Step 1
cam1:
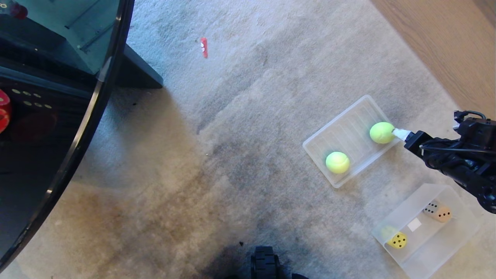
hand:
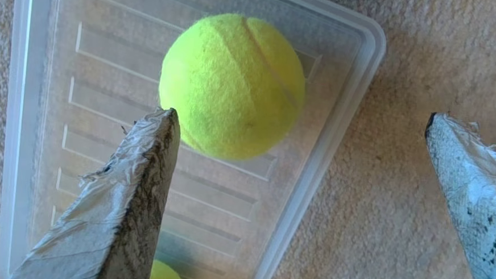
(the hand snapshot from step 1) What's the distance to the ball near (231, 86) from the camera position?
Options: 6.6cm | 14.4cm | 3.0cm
14.4cm
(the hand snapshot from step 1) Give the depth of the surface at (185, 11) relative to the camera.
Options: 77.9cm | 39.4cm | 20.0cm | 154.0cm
20.0cm
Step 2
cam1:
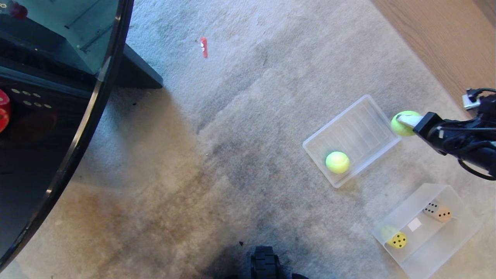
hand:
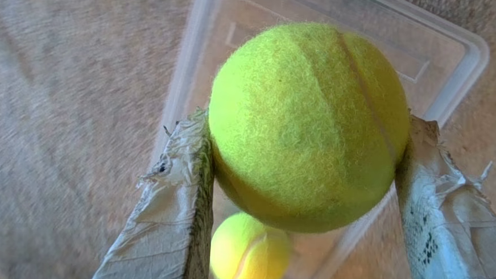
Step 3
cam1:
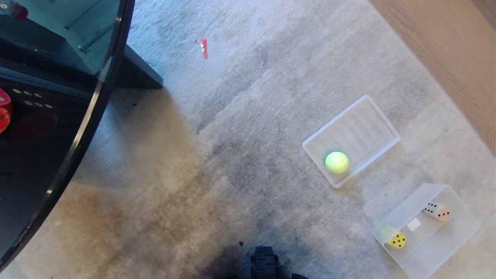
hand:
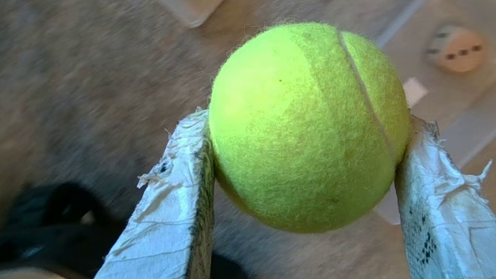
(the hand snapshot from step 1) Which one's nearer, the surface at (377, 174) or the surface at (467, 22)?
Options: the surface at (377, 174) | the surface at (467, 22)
the surface at (467, 22)
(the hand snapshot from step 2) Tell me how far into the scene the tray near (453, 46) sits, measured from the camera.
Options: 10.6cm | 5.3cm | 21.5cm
21.5cm
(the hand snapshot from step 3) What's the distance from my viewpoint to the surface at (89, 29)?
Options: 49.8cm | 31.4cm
49.8cm
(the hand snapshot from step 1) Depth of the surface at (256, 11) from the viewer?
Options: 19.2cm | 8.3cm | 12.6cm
19.2cm
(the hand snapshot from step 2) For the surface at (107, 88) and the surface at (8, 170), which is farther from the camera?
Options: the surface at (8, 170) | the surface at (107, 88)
the surface at (8, 170)
